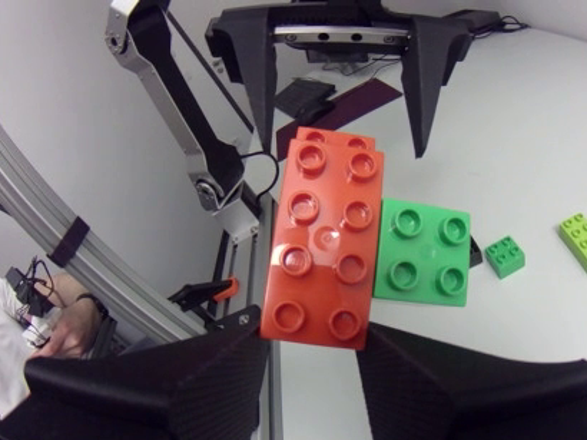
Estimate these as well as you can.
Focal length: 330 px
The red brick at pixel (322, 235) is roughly 1.2 inches across.
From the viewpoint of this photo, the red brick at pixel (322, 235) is 3.8 inches away.
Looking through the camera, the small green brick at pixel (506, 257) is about 10.9 inches away.
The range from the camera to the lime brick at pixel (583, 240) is 9.2 inches.
